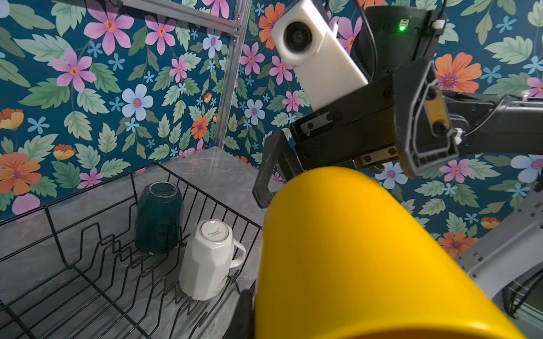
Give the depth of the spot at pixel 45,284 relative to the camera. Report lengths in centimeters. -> I'd estimate 34.5 cm.
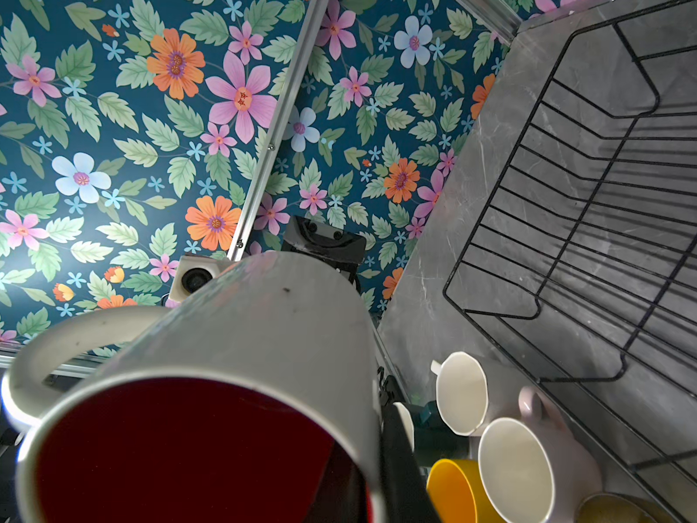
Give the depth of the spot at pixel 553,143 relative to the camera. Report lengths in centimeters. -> I'd estimate 43.7 cm.
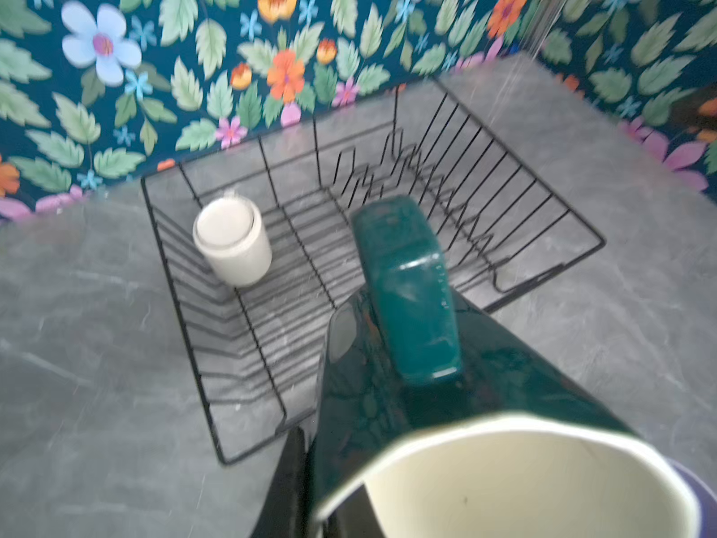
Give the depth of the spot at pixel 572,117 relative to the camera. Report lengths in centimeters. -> I'd estimate 68.0 cm.
